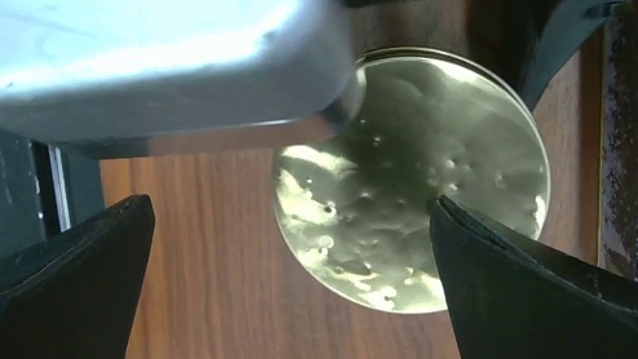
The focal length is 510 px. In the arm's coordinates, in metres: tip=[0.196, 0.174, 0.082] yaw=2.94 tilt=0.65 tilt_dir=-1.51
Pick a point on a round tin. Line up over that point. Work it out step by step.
Round tin: at (439, 129)
Spot straight below the gripper: (293, 197)
Offset right in the image ≈ 0.042 m
Offset up in the image ≈ 0.023 m
Image right, in the arm's axes = (cos(yaw), sin(yaw)) = (cos(2.94), sin(2.94)) = (-0.980, 0.200)
Image up, in the arm's axes = (-sin(yaw), cos(yaw)) = (-0.200, -0.980)
Move = offset right × image right + offset up × image up = 0.042 × (-0.980, 0.200) + 0.023 × (-0.200, -0.980) = (-0.046, -0.014) m
New position = tip + move = (0.196, 0.174) + (-0.046, -0.014) = (0.150, 0.160) m
Distance to move = √((-0.046)² + (-0.014)²) = 0.048 m
Lined up before the move (within 0.02 m)? 0.048 ≥ 0.02, so no
